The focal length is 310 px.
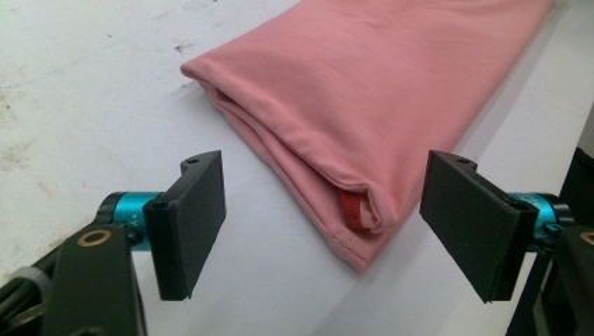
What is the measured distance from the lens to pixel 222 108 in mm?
190

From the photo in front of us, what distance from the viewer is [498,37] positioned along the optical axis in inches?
10.22

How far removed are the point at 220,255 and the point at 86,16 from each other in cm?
24.3

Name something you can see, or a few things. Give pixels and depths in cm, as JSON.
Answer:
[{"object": "cloth", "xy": [364, 118], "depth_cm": 18.4}]

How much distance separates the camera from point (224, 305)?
131 mm

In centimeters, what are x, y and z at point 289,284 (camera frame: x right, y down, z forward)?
(-0.4, 5.3, 13.7)

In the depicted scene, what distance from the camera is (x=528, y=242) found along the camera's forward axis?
72 millimetres

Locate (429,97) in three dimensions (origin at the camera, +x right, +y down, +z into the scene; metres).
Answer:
(0.091, -0.049, 0.209)

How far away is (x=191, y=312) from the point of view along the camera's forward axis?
0.13m

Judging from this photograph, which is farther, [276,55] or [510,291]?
[276,55]

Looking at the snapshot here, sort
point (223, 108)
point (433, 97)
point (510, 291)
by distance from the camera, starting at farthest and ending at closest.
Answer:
point (433, 97) > point (223, 108) > point (510, 291)

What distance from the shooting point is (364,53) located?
231 millimetres

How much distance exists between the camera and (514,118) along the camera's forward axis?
0.21 metres

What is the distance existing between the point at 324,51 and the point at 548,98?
16.7 centimetres

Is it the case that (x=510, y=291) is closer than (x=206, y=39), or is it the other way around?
(x=510, y=291)

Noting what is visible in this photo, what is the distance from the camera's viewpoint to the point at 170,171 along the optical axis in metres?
0.17

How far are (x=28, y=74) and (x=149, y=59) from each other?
3.08 inches

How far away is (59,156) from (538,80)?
0.33 meters
